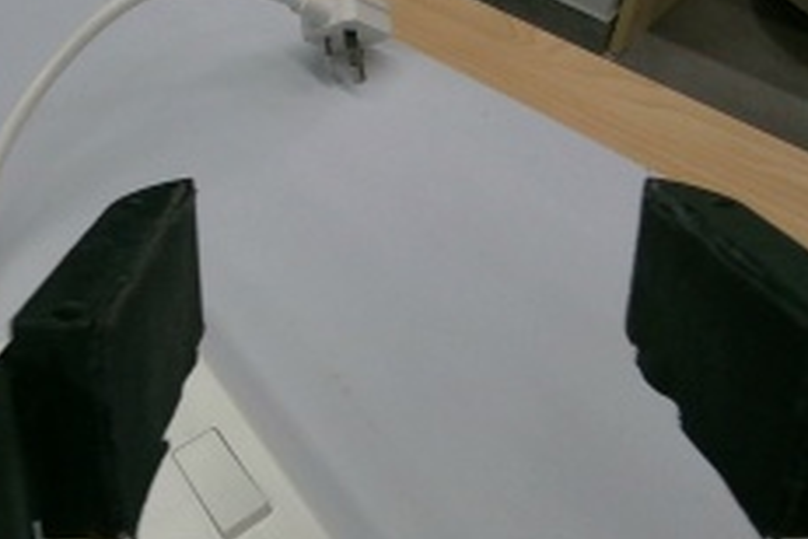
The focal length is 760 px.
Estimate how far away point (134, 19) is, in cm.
40.5
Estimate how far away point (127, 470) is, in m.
0.07
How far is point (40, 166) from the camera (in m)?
0.32
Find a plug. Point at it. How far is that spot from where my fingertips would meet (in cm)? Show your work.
Where the fingertips would meet: at (412, 225), depth ≈ 11.2 cm
Plug: at (344, 15), depth ≈ 35.0 cm
Forward = object depth - fingertip depth = 35.0 - 11.2 = 23.8 cm
Right of the fingertips ≈ -1.2 cm
Down from the fingertips ≈ -8.3 cm
Distance = sqrt(forward^2 + right^2 + down^2) = sqrt(23.8^2 + (-1.2)^2 + (-8.3)^2) = 25.2 cm
